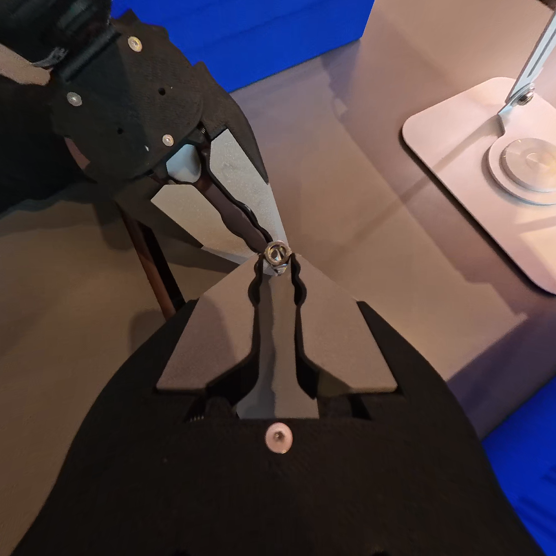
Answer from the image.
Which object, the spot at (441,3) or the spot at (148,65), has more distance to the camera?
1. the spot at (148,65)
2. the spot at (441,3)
2.
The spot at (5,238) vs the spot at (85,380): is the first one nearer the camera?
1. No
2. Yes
1.
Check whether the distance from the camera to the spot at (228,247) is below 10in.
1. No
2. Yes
2.
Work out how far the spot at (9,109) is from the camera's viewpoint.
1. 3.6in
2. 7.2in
2.
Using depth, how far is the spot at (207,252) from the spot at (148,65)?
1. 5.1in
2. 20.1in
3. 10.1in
1.
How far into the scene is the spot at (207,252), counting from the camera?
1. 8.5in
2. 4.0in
1.
